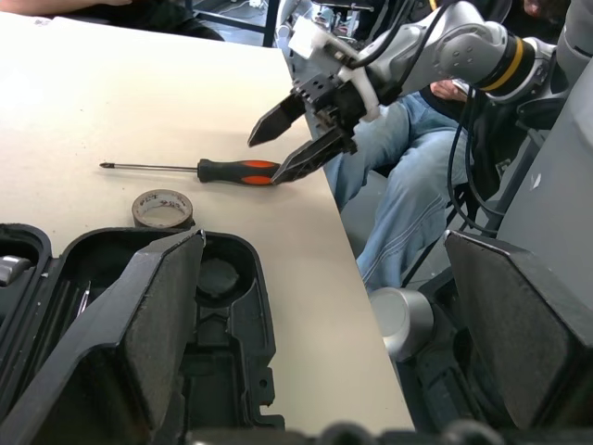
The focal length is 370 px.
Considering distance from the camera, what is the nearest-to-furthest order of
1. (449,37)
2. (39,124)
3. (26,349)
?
(26,349) → (449,37) → (39,124)

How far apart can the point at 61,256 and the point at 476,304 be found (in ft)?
0.835

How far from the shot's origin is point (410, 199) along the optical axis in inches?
35.86

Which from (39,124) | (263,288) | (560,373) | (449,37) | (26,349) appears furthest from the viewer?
(39,124)

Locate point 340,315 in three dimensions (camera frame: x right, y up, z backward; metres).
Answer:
(0.037, -0.071, -0.286)

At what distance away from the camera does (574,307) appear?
63 millimetres

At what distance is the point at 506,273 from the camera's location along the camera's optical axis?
0.249 ft

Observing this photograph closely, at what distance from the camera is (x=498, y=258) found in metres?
0.079

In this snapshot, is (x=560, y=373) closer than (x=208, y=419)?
Yes

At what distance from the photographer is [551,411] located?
0.063 metres

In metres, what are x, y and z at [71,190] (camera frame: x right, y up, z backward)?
(-0.201, 0.031, -0.329)

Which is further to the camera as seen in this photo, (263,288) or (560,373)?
(263,288)

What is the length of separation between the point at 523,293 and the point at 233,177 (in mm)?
325

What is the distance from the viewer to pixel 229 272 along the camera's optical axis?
0.277m

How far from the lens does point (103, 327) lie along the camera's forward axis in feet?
0.199

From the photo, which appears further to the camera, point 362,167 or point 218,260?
point 362,167

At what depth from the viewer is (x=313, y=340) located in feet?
0.868

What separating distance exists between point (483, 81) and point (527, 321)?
0.360 m

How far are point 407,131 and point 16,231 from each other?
35.89 inches

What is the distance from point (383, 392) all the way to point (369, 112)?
0.774 feet

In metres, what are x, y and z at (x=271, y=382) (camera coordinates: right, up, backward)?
(-0.013, -0.091, -0.210)

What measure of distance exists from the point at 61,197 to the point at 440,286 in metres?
0.435

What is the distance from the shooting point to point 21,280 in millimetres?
233
